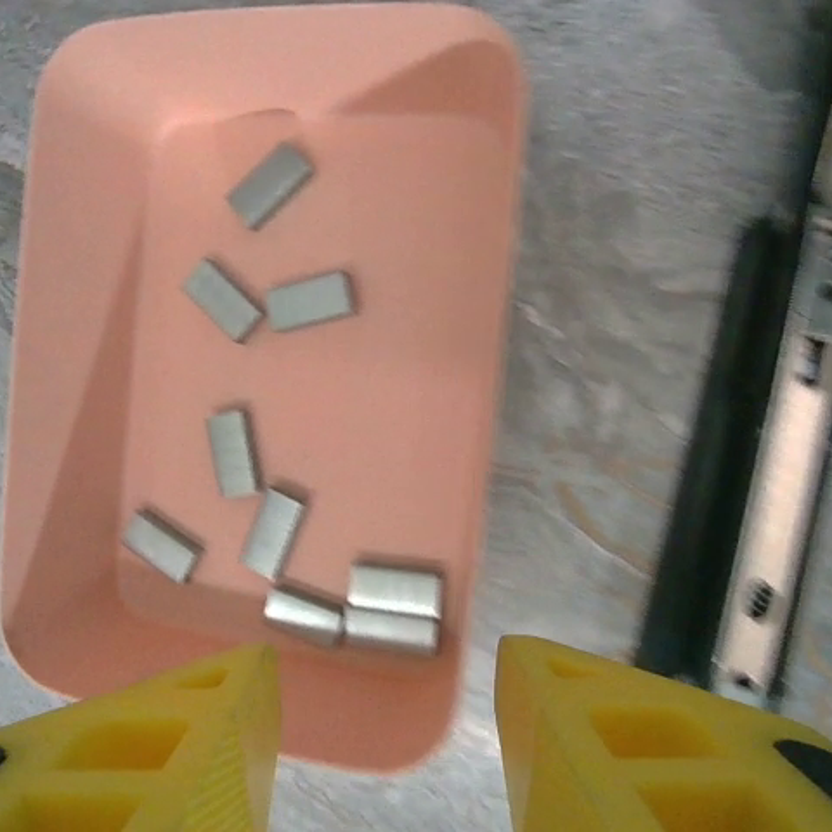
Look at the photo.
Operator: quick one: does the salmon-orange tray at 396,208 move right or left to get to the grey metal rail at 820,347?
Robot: right
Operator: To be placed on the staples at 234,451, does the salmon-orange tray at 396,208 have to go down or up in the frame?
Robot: down
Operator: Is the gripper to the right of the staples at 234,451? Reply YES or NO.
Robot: YES.
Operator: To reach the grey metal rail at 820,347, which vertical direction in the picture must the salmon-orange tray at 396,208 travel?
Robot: down
